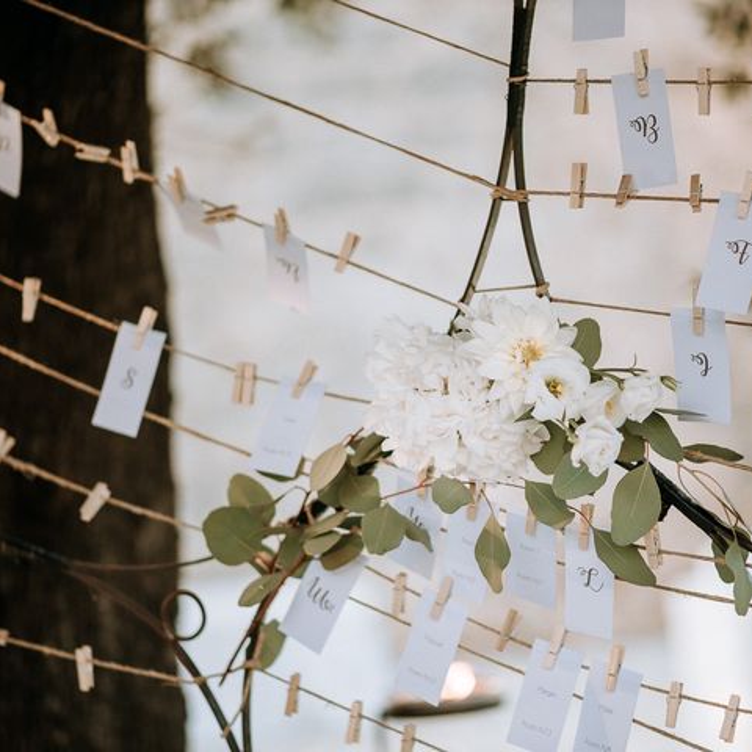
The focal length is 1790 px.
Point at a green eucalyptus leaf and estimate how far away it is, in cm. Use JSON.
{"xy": [635, 505], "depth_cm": 127.9}
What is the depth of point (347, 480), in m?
1.399
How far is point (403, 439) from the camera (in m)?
1.273
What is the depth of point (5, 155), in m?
1.580
